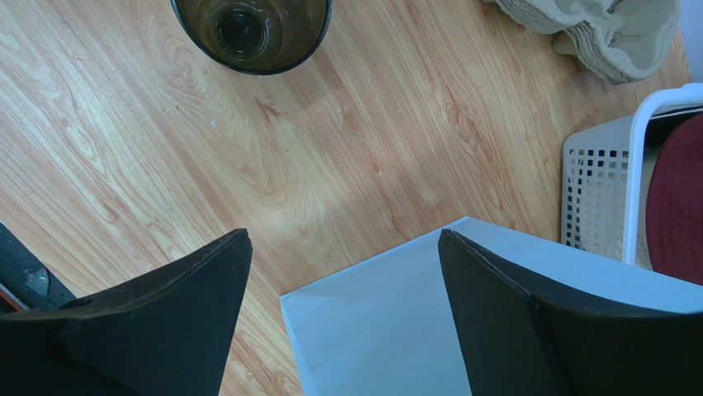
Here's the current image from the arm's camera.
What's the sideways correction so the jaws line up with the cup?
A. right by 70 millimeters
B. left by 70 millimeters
B
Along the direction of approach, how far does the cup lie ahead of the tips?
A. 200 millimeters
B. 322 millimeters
A
